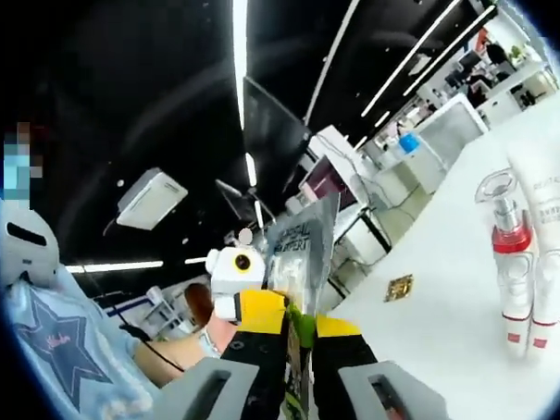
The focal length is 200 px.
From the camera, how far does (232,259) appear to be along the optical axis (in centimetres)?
24.5

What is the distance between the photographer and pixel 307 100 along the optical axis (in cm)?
311.1

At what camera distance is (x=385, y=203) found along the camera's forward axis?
3113 millimetres

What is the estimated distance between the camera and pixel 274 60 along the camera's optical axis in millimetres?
2021

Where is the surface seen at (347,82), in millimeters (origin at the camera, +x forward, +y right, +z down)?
(3122, 1257, -2571)

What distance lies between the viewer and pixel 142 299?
3.043 m

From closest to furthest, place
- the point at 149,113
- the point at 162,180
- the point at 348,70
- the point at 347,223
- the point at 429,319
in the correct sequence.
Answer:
the point at 429,319
the point at 347,223
the point at 149,113
the point at 162,180
the point at 348,70

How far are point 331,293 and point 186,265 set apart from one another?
372.7cm

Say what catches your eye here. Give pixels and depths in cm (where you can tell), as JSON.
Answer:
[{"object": "counter", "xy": [452, 315], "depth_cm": 15.1}, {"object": "small dark packet", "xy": [399, 289], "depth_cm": 31.0}, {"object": "white tube", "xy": [550, 224]}, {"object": "pump bottle", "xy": [510, 261]}]

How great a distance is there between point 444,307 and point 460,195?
0.388 metres

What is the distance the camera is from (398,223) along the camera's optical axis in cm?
245.3

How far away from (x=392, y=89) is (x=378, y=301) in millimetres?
5461

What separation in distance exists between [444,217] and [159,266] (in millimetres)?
4569

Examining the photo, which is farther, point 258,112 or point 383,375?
point 258,112

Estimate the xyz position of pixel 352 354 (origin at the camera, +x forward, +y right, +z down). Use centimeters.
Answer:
(5.6, 2.7, 5.6)

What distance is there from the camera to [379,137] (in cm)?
419.0

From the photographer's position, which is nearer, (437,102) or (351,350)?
(351,350)

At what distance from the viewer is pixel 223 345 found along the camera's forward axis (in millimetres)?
206
